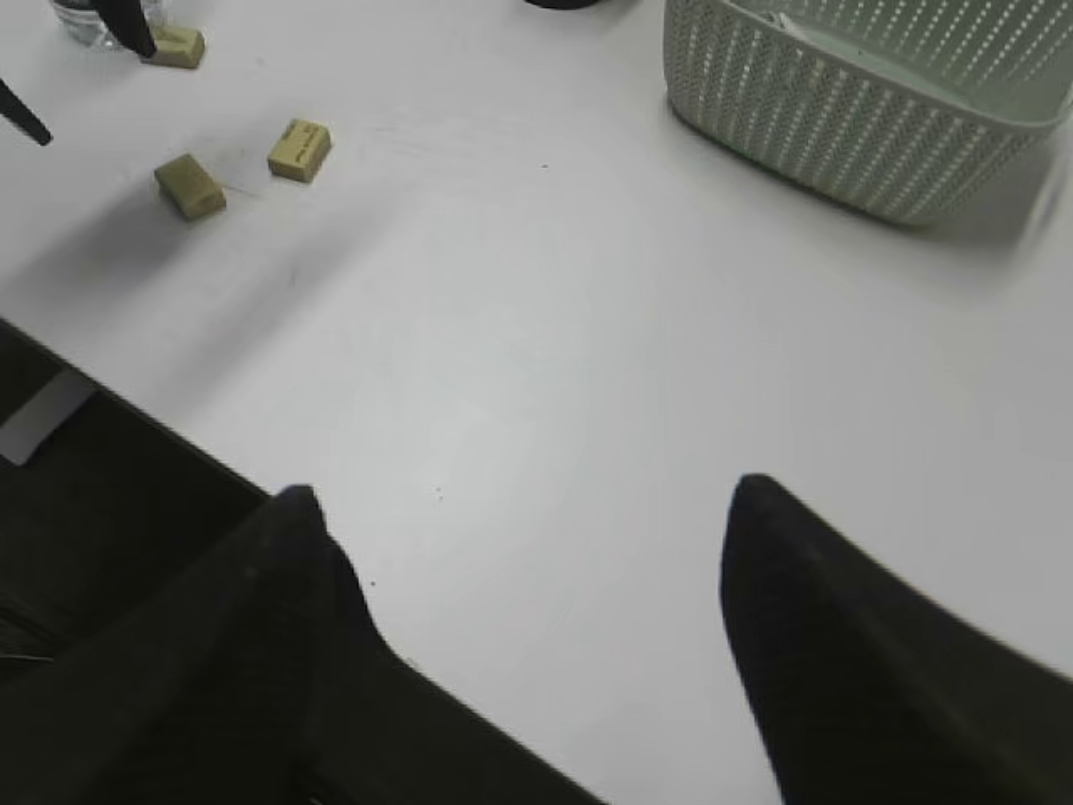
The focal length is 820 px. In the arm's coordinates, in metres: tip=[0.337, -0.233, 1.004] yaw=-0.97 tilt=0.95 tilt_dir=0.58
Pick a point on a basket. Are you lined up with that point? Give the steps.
Basket: at (889, 104)
Spot straight below the gripper: (506, 731)
Gap right in the picture ≈ 0.174 m
Gap up in the picture ≈ 0.254 m
Picture right, in the arm's axes = (cos(yaw), sin(yaw)) = (cos(-0.97), sin(-0.97)) = (0.565, -0.825)
Picture up, in the arm's axes = (-sin(yaw), cos(yaw)) = (0.825, 0.565)
Move = gap right × picture right + gap up × picture up = 0.174 × (0.565, -0.825) + 0.254 × (0.825, 0.565) = (0.308, 0.000) m
New position = tip + move = (0.337, -0.233) + (0.308, 0.000) = (0.645, -0.233) m
Distance to move = √(0.308² + 0.000²) = 0.308 m
Lined up (within 0.02 m)? 0.308 ≥ 0.02, so no
